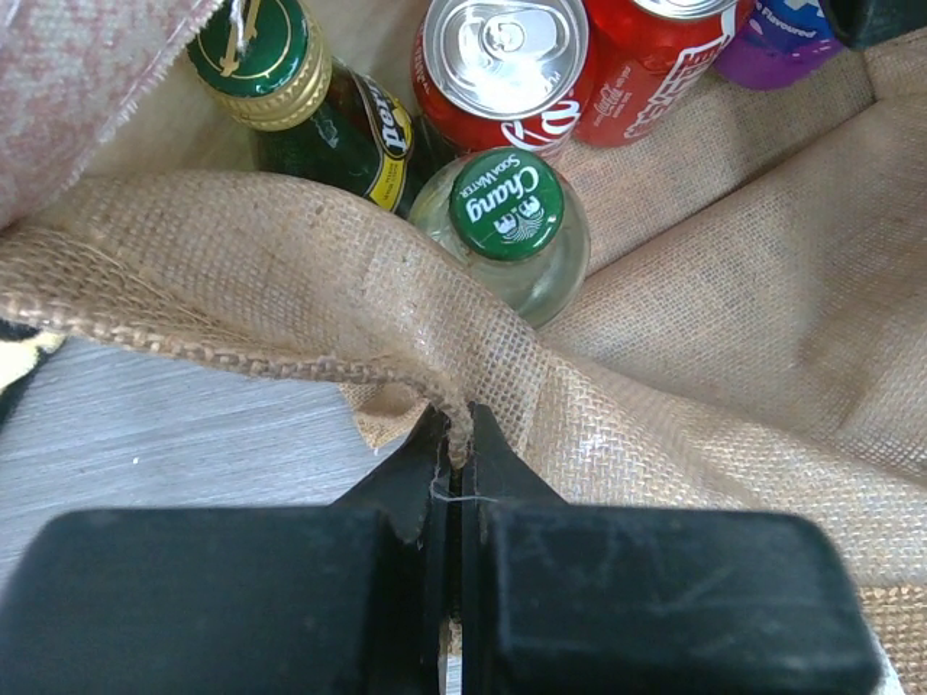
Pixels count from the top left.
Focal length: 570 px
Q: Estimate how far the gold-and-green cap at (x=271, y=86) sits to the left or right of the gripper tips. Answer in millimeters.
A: Just about 40 mm to the left.
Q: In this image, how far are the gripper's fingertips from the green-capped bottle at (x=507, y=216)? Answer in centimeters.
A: Close to 5.3 cm.
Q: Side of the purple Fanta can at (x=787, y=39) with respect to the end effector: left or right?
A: Right, as far as I can tell.
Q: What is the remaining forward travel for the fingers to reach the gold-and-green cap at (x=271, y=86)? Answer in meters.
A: The gold-and-green cap at (x=271, y=86) is 0.042 m ahead.
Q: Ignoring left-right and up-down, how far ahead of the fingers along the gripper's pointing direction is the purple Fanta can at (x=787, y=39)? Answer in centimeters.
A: Roughly 16.0 cm ahead of the tips.
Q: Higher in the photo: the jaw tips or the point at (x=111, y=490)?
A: The jaw tips are higher in the photo.
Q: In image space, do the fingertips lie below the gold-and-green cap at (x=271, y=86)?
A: Yes.
